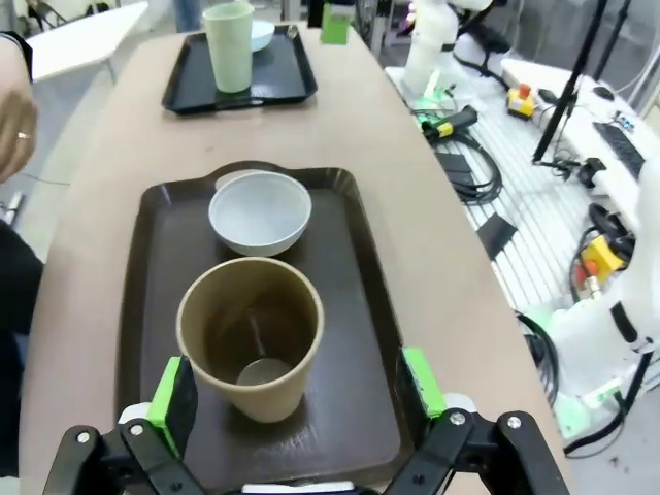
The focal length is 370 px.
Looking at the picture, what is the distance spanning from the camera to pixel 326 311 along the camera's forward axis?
1.321 ft

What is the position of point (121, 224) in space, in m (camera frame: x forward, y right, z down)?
(0.462, -0.276, -0.043)

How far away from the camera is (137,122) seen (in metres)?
0.602

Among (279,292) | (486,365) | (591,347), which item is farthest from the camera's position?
(591,347)

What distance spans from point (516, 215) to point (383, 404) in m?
0.558

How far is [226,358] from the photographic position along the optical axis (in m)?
0.304

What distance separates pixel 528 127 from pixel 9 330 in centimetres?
124.1

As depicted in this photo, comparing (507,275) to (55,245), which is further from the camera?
(507,275)

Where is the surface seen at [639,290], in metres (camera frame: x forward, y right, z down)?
(0.332, 0.381, 0.042)

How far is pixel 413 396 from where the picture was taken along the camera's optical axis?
0.115 meters

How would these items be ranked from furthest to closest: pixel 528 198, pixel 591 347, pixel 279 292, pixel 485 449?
pixel 528 198 → pixel 591 347 → pixel 279 292 → pixel 485 449

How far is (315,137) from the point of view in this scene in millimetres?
585

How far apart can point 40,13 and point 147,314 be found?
397.7 centimetres

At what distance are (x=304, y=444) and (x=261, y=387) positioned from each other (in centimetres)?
17.0

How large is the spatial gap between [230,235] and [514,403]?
1.210 ft

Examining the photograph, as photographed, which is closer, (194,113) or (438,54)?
(194,113)

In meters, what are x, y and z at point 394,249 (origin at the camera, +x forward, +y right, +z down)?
(0.464, 0.090, -0.008)

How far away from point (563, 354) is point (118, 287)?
63.0 cm

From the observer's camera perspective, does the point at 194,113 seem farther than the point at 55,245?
Yes

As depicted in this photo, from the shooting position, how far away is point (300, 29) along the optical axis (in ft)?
2.897

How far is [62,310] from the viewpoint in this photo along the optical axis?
0.380 metres

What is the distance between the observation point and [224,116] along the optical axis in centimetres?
61.4

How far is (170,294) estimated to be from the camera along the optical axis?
40.3 cm
